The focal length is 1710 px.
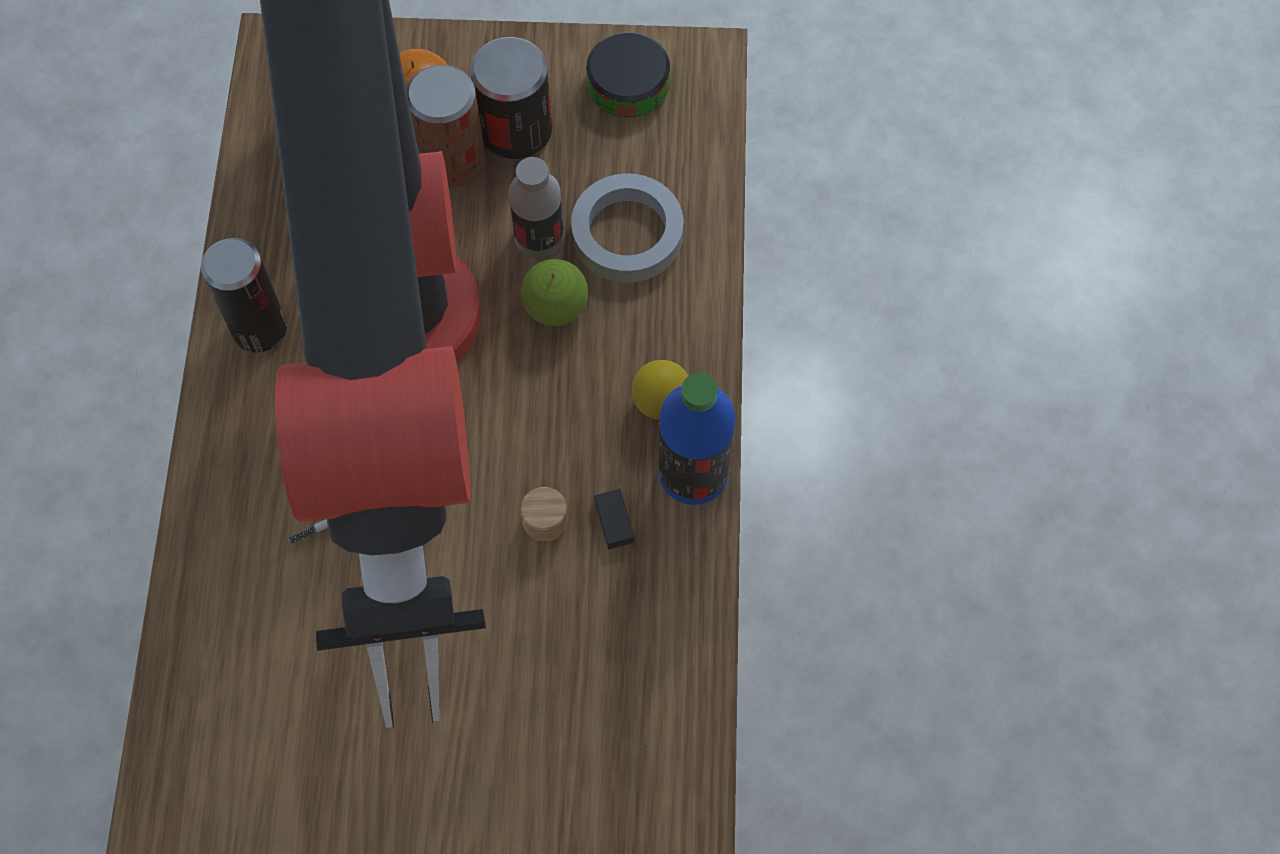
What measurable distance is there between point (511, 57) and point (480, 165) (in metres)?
0.118

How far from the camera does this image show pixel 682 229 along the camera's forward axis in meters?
1.662

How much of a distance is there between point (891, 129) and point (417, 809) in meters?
1.484

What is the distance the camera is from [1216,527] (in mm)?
2328

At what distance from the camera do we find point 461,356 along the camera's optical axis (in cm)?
162.4

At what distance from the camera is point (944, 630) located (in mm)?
2270

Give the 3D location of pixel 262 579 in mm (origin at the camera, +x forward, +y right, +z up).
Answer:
(1543, -341, -138)

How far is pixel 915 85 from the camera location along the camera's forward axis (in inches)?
103.13

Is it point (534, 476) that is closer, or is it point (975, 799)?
point (534, 476)

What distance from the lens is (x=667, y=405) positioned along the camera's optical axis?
1.461 m

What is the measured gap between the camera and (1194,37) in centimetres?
265.5

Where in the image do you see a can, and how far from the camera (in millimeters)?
[628, 74], 1722 millimeters

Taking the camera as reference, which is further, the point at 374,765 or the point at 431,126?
the point at 431,126

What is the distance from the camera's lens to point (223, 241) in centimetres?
153.0

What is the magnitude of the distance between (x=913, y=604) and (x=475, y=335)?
89.7 centimetres

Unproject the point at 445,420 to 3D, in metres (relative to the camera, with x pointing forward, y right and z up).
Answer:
(1.092, -0.124, 0.004)

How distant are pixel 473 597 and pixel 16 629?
1.007 m
